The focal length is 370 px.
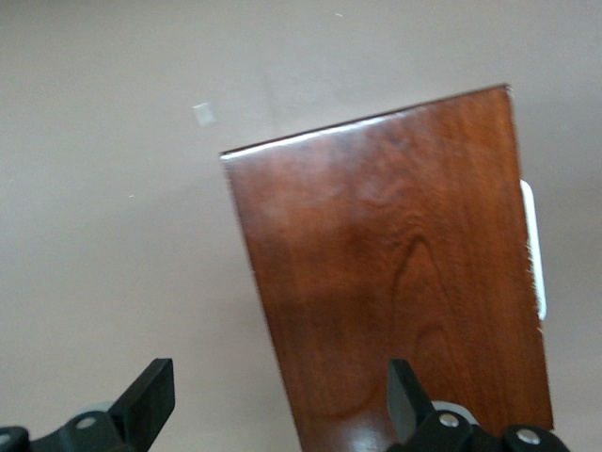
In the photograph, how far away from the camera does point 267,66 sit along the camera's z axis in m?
0.51

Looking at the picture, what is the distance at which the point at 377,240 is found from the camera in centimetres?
33.4

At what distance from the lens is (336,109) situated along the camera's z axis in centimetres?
51.4

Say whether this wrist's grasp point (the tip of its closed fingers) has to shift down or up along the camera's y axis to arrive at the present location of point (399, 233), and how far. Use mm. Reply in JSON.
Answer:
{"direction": "up", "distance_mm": 60}

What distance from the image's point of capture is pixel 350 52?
49.9cm

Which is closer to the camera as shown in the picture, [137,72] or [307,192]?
[307,192]

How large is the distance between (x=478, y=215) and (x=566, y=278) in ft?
1.10

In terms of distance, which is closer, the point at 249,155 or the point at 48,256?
the point at 249,155

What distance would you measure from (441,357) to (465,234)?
4.81 inches

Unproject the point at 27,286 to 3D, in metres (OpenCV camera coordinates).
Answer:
(-0.440, 0.090, 0.575)

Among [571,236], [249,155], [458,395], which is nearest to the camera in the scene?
[249,155]

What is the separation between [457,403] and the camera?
362 mm

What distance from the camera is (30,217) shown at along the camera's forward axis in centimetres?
55.5

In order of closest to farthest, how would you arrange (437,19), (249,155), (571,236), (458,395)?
(249,155)
(458,395)
(437,19)
(571,236)

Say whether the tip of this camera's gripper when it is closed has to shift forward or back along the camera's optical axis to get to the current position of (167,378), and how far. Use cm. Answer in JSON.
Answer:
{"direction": "back", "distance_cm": 1.8}

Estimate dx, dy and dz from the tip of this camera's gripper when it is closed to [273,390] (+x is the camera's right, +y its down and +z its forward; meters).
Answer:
(-0.040, 0.200, 0.430)

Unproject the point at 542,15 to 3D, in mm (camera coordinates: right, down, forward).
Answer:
(318, -287, 484)

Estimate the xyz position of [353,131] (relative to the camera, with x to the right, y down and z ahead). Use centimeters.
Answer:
(4.3, -8.6, 31.9)

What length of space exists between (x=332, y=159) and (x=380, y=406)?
0.25 meters

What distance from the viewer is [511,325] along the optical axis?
34.5 cm

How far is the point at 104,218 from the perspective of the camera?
1.809 feet

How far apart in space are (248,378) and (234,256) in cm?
20.4

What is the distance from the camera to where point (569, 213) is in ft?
1.73

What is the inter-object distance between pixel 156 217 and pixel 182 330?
18.4 centimetres

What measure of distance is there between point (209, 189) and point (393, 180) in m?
0.31

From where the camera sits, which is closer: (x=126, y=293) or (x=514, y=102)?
(x=514, y=102)

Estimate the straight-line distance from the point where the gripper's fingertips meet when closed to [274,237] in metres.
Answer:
0.18
